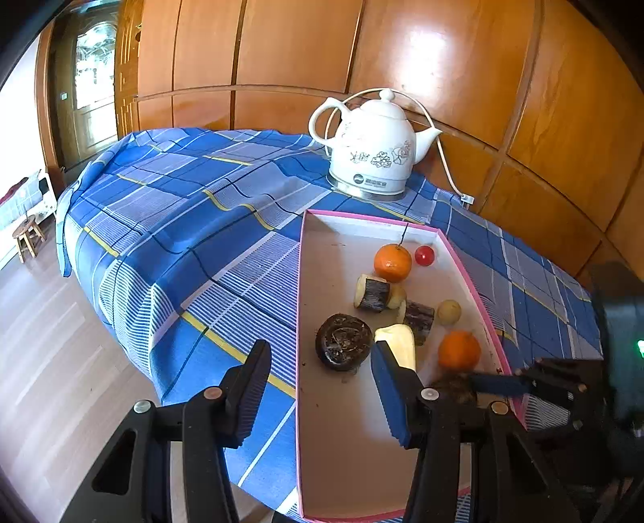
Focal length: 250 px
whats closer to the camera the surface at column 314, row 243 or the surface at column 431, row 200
The surface at column 314, row 243.

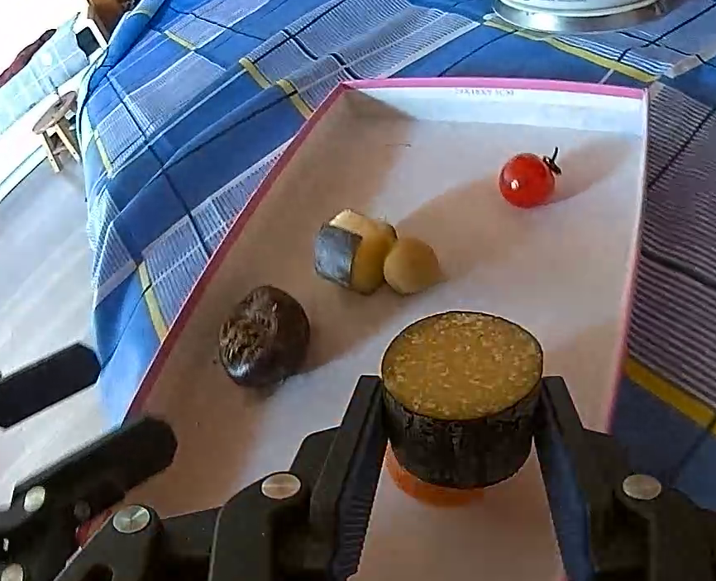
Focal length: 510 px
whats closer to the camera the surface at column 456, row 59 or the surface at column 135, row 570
The surface at column 135, row 570.

